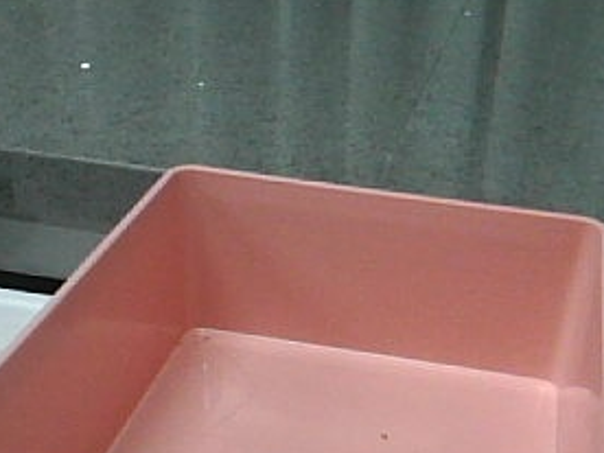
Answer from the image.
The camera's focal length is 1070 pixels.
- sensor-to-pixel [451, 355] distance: 0.601 metres
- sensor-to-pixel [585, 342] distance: 0.510 metres
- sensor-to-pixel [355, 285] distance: 0.596 metres
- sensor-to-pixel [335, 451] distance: 0.527 metres
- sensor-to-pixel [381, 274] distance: 0.590 metres
